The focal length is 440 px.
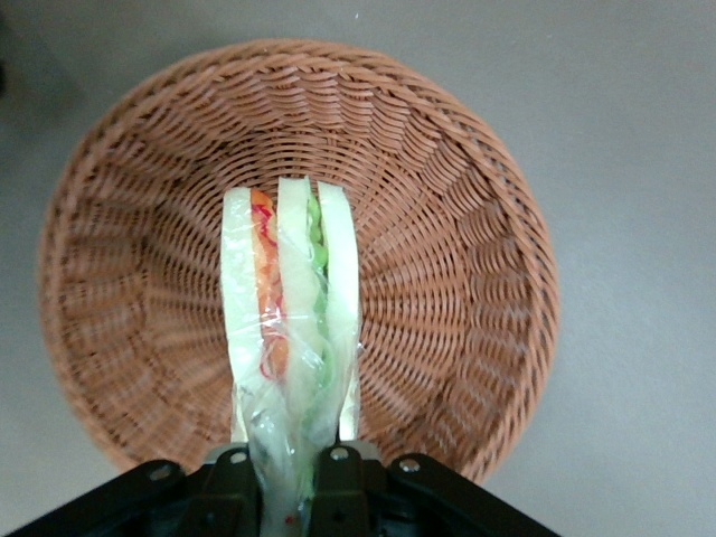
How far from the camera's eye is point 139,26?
26.8cm

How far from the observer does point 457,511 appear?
3.64 inches

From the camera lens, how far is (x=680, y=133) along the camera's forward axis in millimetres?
263

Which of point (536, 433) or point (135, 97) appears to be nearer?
point (135, 97)

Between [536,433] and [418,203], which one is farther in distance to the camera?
[536,433]

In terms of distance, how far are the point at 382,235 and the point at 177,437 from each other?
0.190 meters

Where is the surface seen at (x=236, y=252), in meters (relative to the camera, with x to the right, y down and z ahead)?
(-0.048, -0.008, 0.166)

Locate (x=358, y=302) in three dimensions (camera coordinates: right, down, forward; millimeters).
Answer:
(-1, 11, 169)

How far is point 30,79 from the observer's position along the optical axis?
0.277 meters

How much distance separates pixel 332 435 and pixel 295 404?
1.8 cm

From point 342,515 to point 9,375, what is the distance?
13.63 inches

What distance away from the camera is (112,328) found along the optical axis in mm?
277

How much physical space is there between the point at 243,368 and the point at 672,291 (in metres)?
0.279

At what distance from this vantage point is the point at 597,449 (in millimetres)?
305

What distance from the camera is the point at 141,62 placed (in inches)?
10.69

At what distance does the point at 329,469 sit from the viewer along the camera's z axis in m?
0.110

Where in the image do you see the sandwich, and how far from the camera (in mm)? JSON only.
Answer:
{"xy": [294, 336], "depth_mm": 152}

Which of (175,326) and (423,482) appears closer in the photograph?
(423,482)
